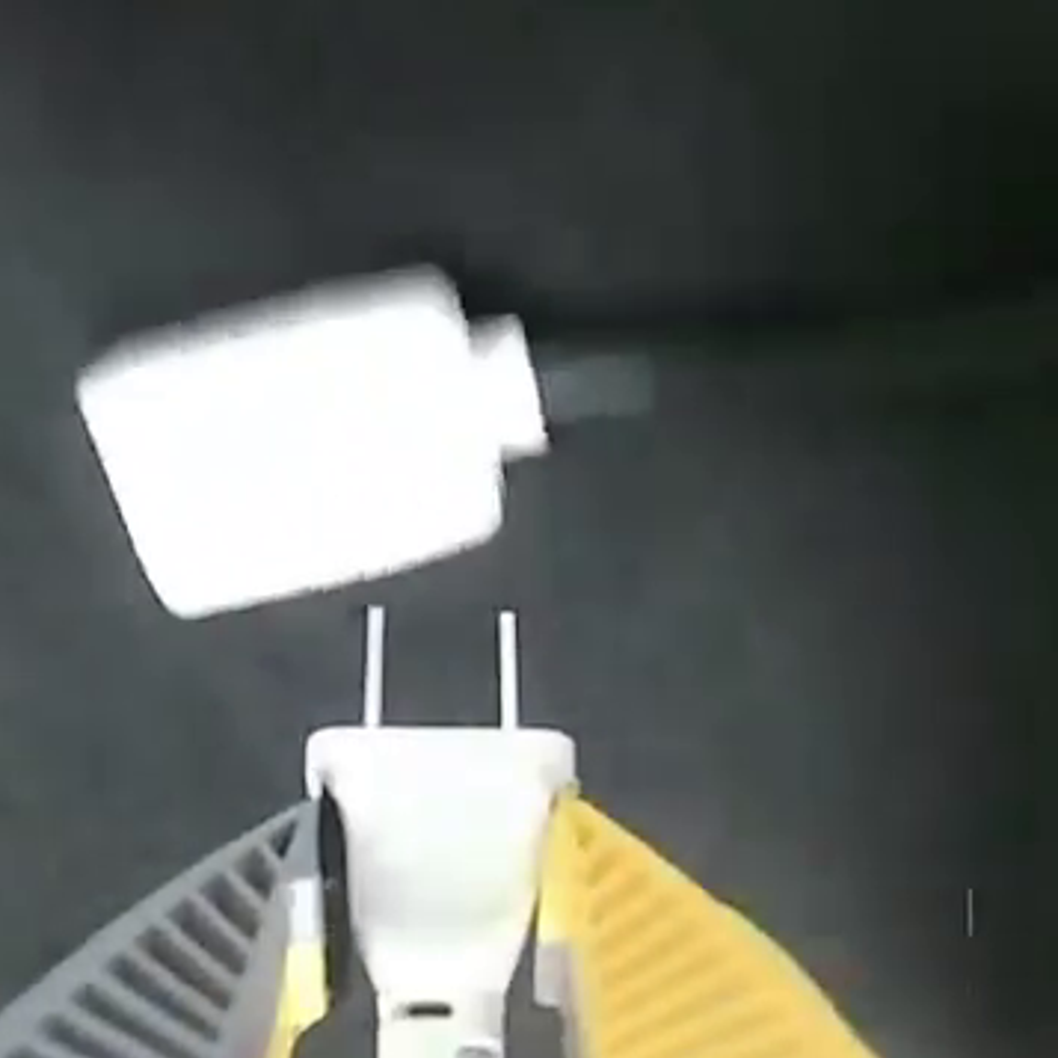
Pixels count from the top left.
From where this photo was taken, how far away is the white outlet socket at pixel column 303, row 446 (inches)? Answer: approx. 7.1 in
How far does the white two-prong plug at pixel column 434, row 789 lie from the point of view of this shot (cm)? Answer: approx. 12.7 cm
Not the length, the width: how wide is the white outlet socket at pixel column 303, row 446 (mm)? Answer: approx. 41 mm
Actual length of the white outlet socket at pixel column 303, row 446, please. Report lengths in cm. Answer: approx. 6.0 cm
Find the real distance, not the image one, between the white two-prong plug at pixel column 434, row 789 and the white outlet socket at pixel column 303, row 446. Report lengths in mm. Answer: approx. 68 mm
